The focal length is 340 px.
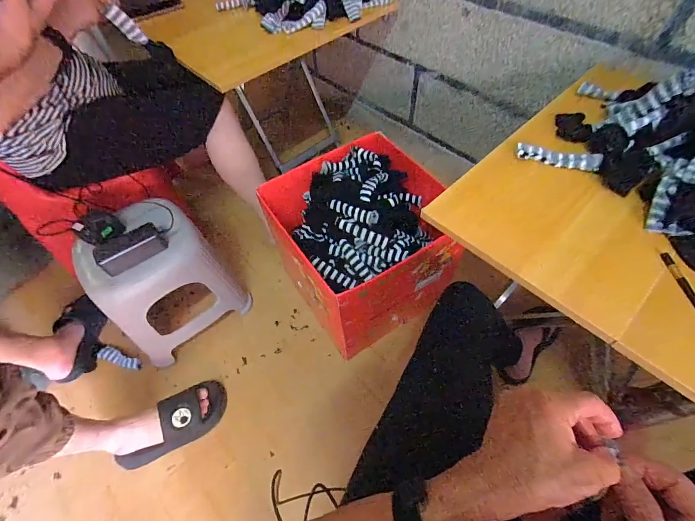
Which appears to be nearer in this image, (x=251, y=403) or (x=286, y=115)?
(x=251, y=403)

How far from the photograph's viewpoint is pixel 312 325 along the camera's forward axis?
1017 mm

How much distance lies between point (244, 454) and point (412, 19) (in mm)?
1357

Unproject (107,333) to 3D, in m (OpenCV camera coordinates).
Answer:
(-0.733, 0.223, 1.046)

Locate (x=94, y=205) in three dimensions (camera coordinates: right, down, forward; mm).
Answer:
(-684, -147, 924)

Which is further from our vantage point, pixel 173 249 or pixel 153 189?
pixel 153 189

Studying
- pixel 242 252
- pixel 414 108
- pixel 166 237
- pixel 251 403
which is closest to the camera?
pixel 166 237

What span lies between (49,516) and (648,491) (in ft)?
3.772

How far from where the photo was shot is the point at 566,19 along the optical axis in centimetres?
82.3

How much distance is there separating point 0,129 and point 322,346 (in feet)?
2.994

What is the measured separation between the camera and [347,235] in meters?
0.735

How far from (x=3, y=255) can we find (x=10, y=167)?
41.6cm

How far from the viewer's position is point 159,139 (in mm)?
1106

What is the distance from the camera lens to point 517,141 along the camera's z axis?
616 millimetres

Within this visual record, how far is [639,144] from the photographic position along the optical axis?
57.8 cm

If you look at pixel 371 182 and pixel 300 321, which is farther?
pixel 300 321

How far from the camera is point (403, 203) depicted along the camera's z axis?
887mm

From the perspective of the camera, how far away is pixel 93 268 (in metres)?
0.786

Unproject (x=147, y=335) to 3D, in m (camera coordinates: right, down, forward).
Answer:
(-0.531, 0.198, 0.908)

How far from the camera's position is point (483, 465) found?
0.258m

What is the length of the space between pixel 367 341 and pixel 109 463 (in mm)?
698

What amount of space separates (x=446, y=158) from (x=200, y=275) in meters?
1.012

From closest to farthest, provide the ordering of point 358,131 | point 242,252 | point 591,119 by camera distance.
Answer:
point 591,119
point 242,252
point 358,131
